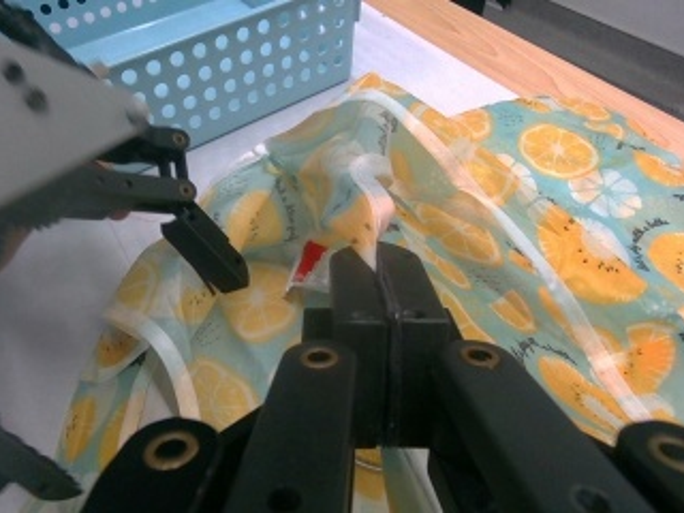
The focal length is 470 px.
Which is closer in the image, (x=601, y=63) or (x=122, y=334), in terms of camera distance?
(x=122, y=334)

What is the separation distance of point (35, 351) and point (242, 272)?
129 mm

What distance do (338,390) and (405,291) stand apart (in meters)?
0.032

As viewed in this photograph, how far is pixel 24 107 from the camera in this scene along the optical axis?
99 millimetres

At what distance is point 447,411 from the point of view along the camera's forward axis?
2.68 inches

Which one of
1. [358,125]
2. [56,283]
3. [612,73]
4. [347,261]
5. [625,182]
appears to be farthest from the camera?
[612,73]

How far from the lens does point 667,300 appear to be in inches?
9.56

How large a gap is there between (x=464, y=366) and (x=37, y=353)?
244mm

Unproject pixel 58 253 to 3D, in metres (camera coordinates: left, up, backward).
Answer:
(0.171, 0.002, -0.274)

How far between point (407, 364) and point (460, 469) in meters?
0.019

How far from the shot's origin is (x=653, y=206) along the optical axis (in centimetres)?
28.1

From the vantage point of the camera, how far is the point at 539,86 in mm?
395

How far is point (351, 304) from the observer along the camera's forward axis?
8.8 cm

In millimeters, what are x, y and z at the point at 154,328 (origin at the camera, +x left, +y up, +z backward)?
(79, -30, -193)

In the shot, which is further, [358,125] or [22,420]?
[22,420]

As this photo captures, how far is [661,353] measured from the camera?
0.725ft

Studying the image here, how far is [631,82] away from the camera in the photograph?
140.0 centimetres

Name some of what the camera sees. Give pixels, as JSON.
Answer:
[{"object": "sachet", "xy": [308, 261]}]
